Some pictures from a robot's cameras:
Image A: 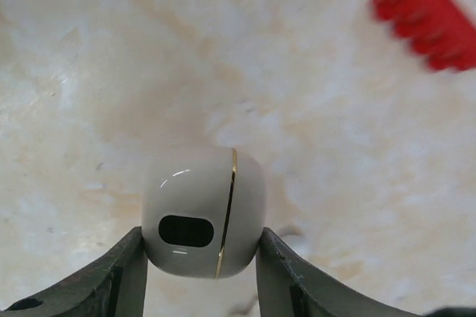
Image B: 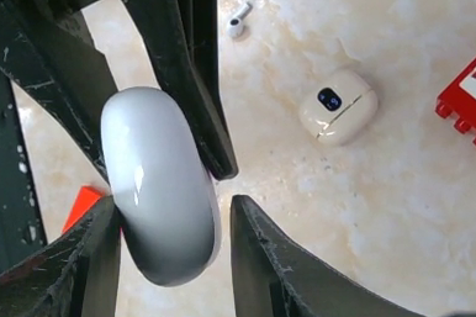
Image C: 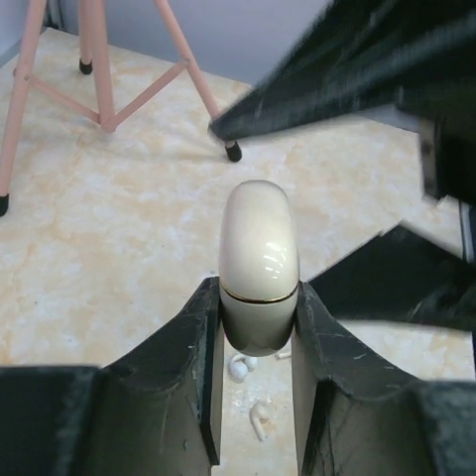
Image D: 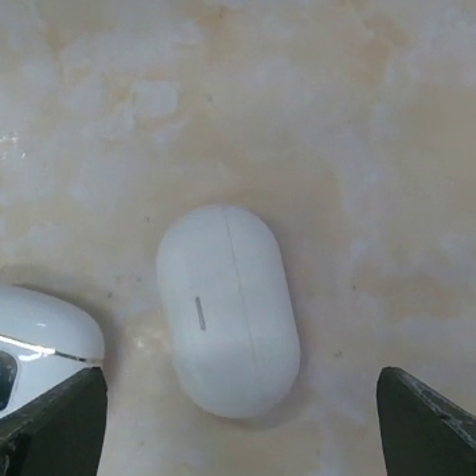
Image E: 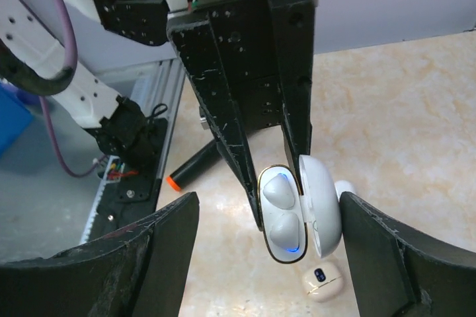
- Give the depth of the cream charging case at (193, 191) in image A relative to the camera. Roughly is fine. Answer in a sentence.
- That's 0.11 meters.
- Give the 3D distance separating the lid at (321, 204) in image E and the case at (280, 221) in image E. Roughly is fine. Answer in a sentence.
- That's roughly 0.02 meters.
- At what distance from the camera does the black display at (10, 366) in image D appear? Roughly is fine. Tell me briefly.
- Somewhere near 0.17 meters.
